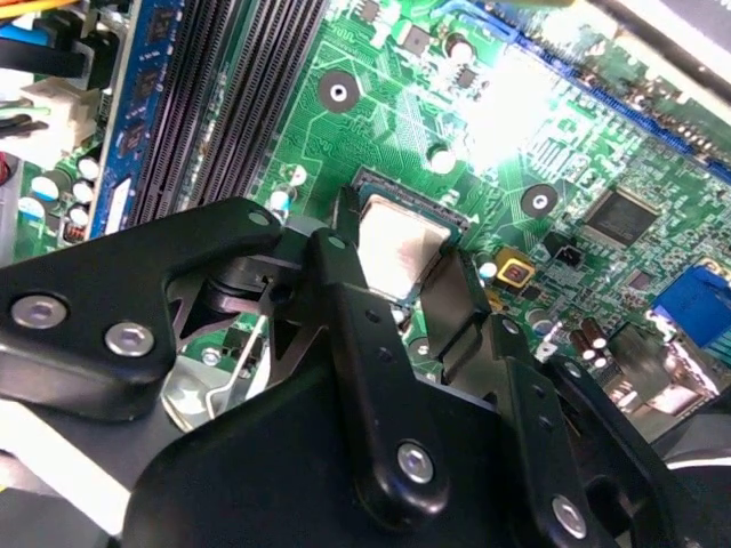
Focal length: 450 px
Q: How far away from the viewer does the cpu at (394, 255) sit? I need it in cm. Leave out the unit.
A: 15.7
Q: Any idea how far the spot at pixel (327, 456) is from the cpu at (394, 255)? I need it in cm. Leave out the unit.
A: 9.9
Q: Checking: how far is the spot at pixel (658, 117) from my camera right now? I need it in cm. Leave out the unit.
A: 10.2
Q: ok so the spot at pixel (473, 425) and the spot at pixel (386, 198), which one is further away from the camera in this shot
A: spot at pixel (386, 198)
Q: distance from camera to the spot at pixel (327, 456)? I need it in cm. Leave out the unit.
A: 6.5
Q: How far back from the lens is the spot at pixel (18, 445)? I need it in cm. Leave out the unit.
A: 6.1
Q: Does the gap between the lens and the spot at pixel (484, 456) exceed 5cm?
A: yes
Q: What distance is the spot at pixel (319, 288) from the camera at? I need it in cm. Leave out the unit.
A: 9.8
